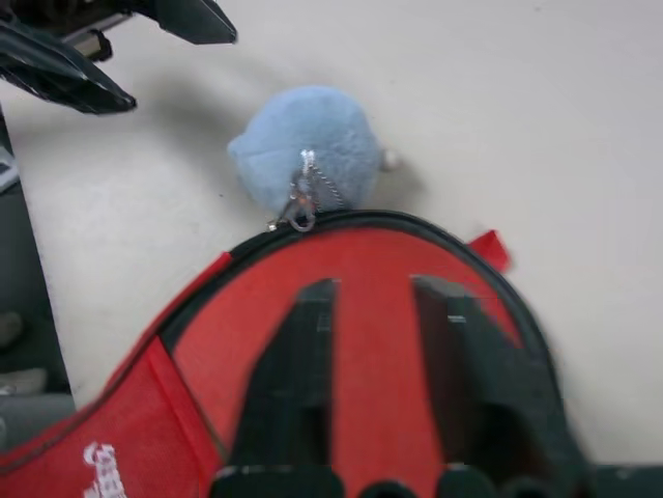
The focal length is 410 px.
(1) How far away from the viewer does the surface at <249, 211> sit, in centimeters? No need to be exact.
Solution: 27
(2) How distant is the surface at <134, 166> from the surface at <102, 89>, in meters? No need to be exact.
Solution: 0.13
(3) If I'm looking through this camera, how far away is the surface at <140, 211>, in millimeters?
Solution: 279
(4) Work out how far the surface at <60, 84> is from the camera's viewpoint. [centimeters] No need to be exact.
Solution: 18
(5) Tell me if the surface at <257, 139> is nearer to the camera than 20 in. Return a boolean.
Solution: True
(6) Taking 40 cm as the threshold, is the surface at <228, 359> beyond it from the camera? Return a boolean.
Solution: False
